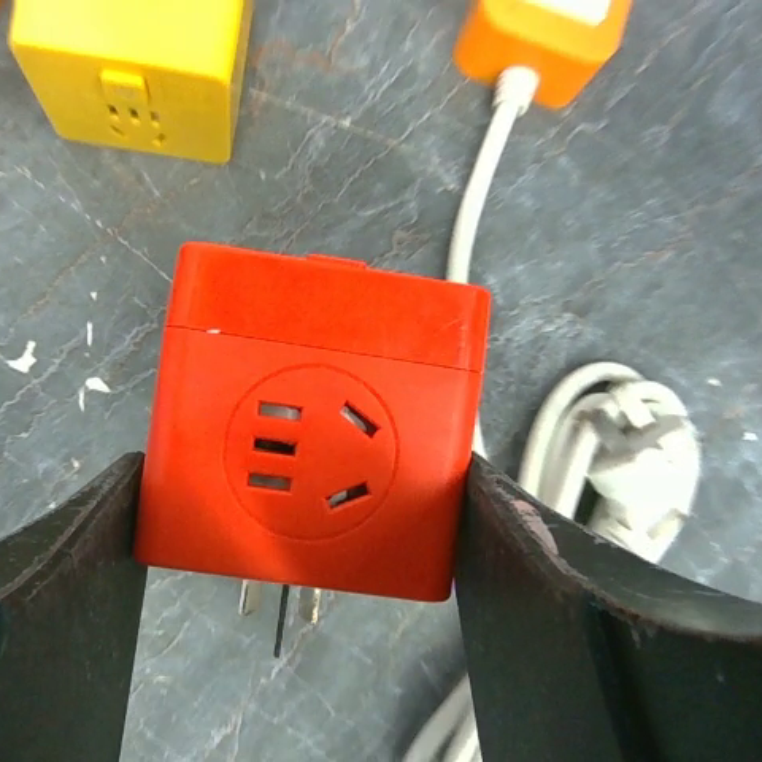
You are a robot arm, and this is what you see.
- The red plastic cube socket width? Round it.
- About 6 cm
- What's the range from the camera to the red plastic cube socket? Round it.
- About 12 cm
